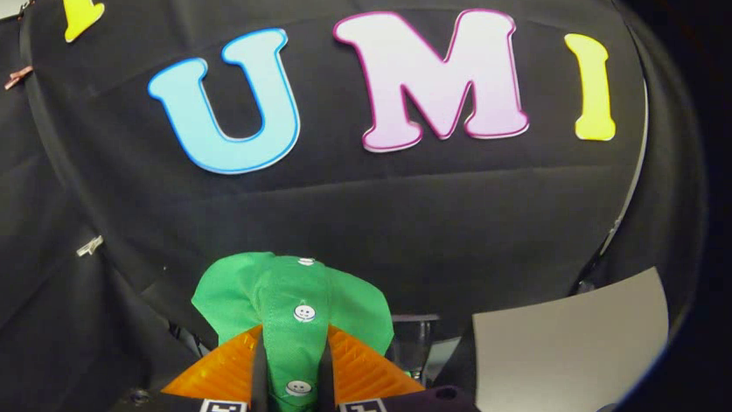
Q1. Is the green garment at x=289, y=305 at a shallower depth than pixel x=240, y=13?
1) No
2) Yes
A1. 2

Q2. When you look at this photo, can you tell me which of the two, pixel x=375, y=157 or pixel x=254, y=76, is positioned farther away from the camera that took it?
1) pixel x=254, y=76
2) pixel x=375, y=157
A2. 2

Q3. Is pixel x=77, y=255 in excess of 140 cm from the lens?
1) No
2) Yes
A3. 1

Q4. What's nearer the camera in this picture, pixel x=324, y=119 or pixel x=338, y=242?
1) pixel x=338, y=242
2) pixel x=324, y=119
A4. 2

Q5. Not the pixel distance, the real one: how far is the green garment at x=289, y=305 from pixel x=254, y=76?
1) 27.2 cm
2) 50.4 cm
A5. 2

Q6. How far off is pixel x=441, y=108 from pixel x=240, y=13?
1) 93.3 cm
2) 19.8 cm
3) 42.9 cm
A6. 3

